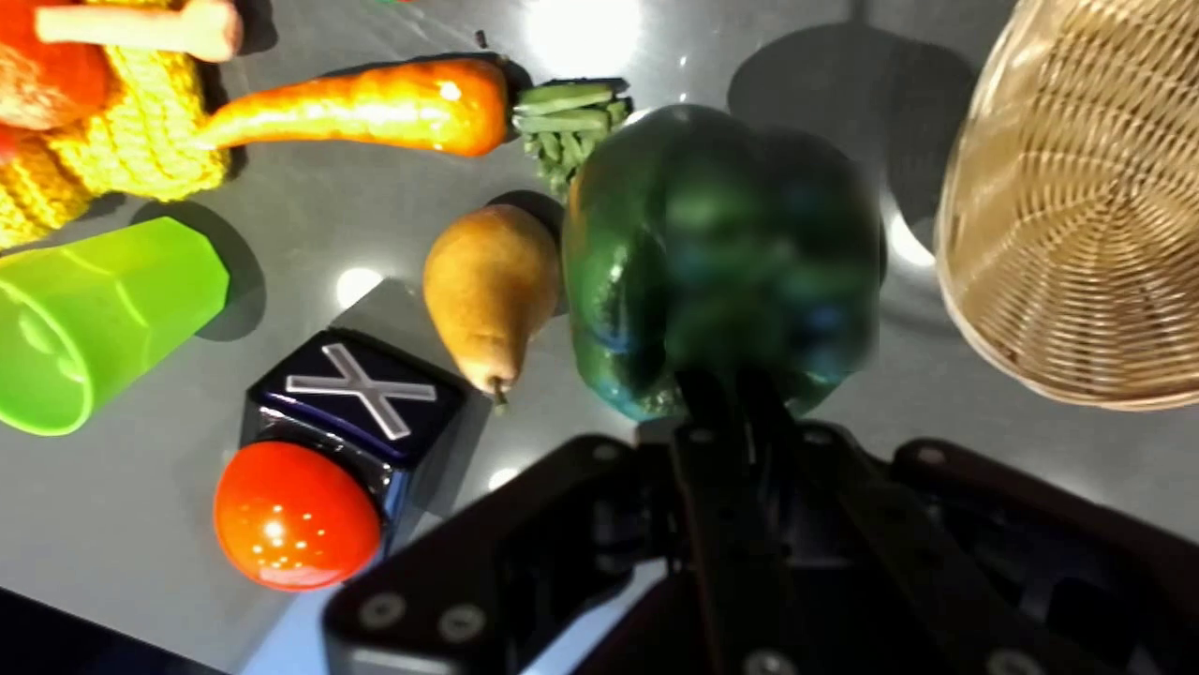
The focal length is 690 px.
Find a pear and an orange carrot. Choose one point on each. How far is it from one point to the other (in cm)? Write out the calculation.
Pear: pixel (493, 273), depth ≈ 29.3 cm
Orange carrot: pixel (431, 104), depth ≈ 28.9 cm
Gap in the image plane ≈ 7.5 cm
Depth gap = 29.3 − 28.9 = 0.4 cm
Total distance = √(gap in the image plane² + depth gap²) = √(7.5² + 0.4²) = 7.5 cm
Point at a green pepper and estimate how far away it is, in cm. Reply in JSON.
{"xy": [722, 231], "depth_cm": 14.7}
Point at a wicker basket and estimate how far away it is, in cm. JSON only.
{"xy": [1068, 218], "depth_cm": 28.6}
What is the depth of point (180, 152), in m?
0.34
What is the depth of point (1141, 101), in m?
0.27
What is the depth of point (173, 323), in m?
0.37
